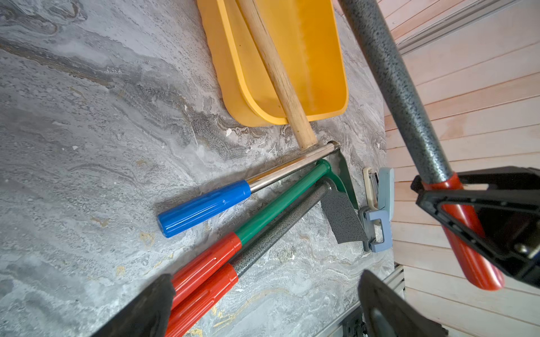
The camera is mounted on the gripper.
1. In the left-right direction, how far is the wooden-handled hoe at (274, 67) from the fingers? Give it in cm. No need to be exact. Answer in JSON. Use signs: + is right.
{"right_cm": 1}
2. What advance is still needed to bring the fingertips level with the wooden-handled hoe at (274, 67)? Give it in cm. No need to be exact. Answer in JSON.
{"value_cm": 19}
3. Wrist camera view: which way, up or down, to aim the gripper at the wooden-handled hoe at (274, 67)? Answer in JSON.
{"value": "up"}
